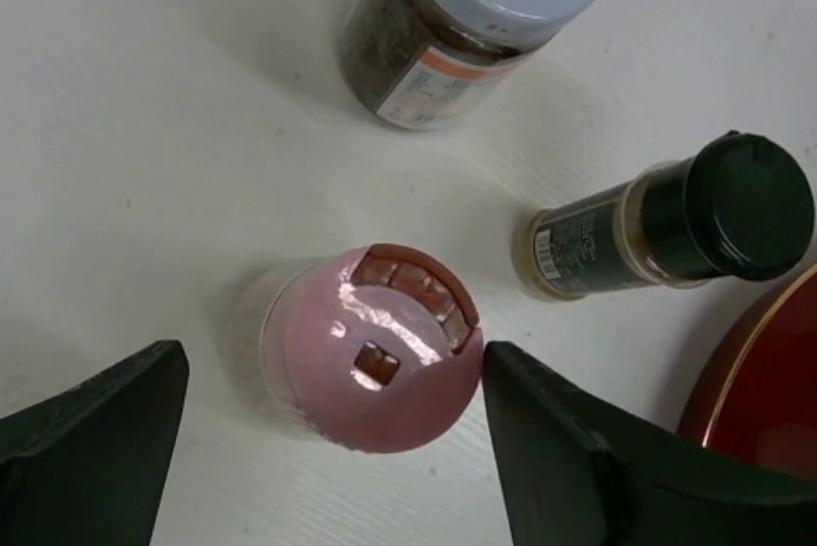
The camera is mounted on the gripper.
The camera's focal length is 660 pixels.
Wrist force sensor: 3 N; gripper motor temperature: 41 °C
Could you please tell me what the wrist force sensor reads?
The wrist force sensor reads 3 N.
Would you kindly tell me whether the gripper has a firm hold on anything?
No, the pink-capped container is between the open fingers, but there is a clear gap on the left side, so it is not gripped.
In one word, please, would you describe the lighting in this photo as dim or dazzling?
Dim
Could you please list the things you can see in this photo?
There is a pink-capped shaker, a dark-capped shaker, a jar with a pale lid, part of a red object with a gold rim, and two dark gripper fingers on a white surface.
What distance separates the black-capped shaker located at (666, 225) from the camera, in millimeters? Roughly is fine. Don't use digits.
One hundred eighty-five millimetres
